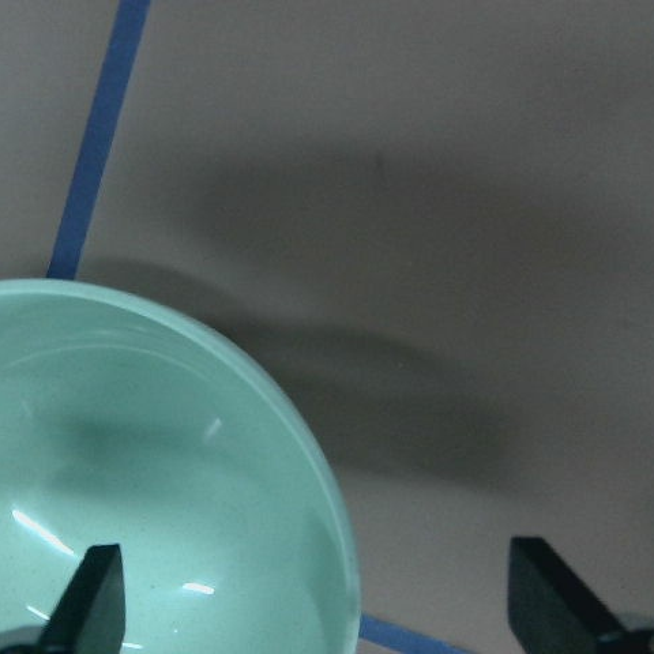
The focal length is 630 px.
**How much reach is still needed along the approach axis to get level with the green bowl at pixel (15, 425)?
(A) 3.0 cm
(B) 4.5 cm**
(B)

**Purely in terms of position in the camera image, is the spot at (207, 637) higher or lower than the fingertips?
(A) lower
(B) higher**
(A)

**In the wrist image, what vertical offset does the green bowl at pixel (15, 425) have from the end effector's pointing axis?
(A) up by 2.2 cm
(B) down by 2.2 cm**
(A)

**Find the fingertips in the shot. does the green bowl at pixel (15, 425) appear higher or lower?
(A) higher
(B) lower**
(A)

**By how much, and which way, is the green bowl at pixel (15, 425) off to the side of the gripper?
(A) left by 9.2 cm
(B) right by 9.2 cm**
(A)

